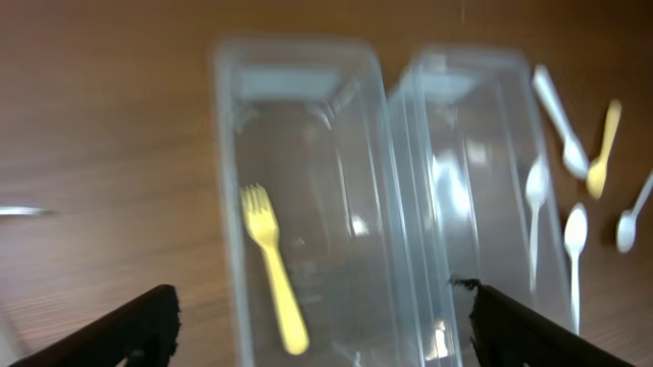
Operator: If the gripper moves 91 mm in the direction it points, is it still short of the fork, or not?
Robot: Yep
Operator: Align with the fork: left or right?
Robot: Left
